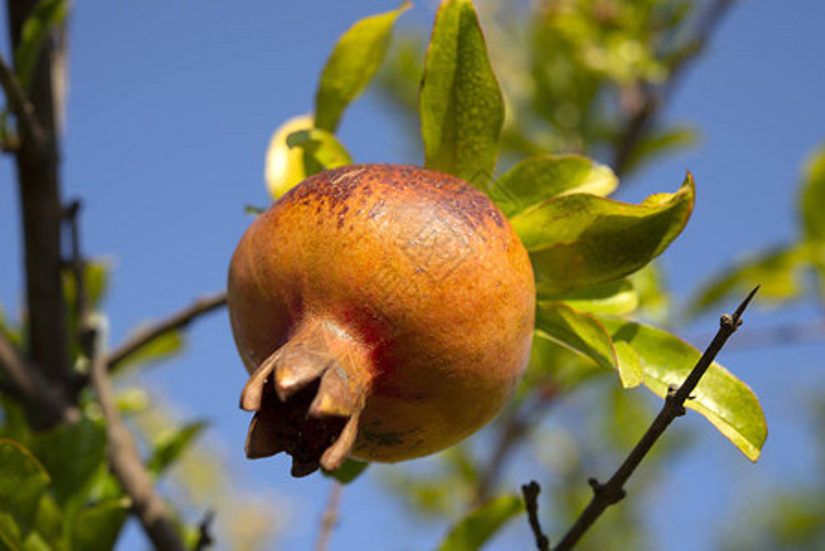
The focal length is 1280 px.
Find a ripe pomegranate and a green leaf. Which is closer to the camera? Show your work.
Ripe pomegranate: pixel (379, 316), depth ≈ 29.9 cm
Green leaf: pixel (599, 237), depth ≈ 34.3 cm
Compare the depths: 29.9 < 34.3
Answer: ripe pomegranate
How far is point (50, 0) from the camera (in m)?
0.411
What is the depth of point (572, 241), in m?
0.344
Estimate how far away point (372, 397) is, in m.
0.308
